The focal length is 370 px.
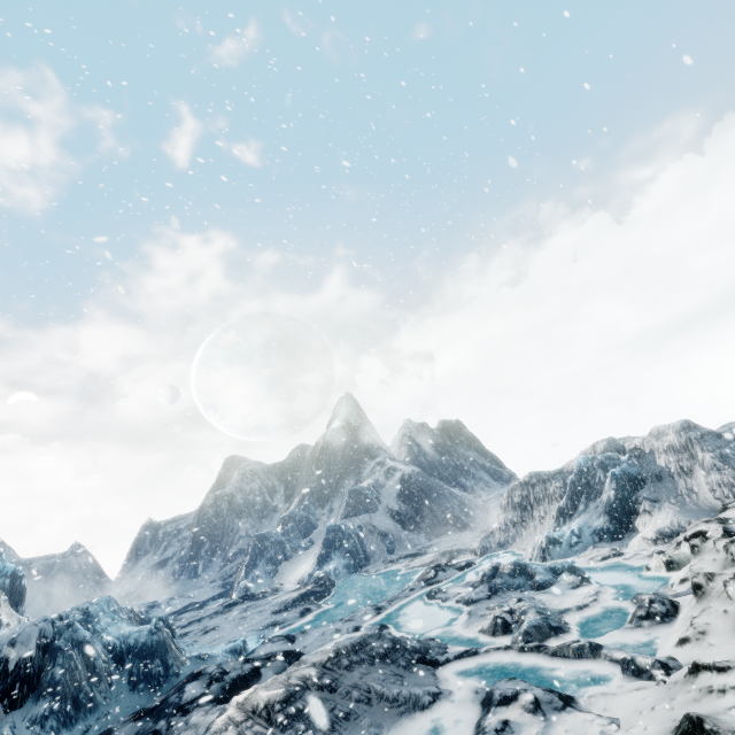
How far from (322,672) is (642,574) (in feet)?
46.7

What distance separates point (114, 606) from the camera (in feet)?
68.4

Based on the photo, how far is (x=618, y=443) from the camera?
30188mm

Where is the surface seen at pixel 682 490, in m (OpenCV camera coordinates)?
(19.10, 7.48, 22.27)

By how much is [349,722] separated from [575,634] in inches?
311

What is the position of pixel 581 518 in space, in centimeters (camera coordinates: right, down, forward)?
(1464, 1032, 2512)

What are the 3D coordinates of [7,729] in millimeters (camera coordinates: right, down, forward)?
(-13907, 13996, 14195)

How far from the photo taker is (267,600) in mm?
38719

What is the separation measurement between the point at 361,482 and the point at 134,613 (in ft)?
147

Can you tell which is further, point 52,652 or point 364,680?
point 52,652

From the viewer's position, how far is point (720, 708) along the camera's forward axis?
20.5 feet

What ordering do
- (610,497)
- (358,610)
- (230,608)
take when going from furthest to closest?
(230,608)
(610,497)
(358,610)

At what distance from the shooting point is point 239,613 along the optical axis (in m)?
36.0

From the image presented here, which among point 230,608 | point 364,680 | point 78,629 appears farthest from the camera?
point 230,608

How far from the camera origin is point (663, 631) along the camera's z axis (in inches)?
434

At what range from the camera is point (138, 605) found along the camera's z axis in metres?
61.2

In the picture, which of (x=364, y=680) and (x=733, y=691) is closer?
(x=733, y=691)

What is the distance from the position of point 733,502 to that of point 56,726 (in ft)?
109

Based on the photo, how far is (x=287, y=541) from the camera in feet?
188

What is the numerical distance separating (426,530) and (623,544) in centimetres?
3275

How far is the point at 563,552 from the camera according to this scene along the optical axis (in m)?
22.6

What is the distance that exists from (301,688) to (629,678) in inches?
363
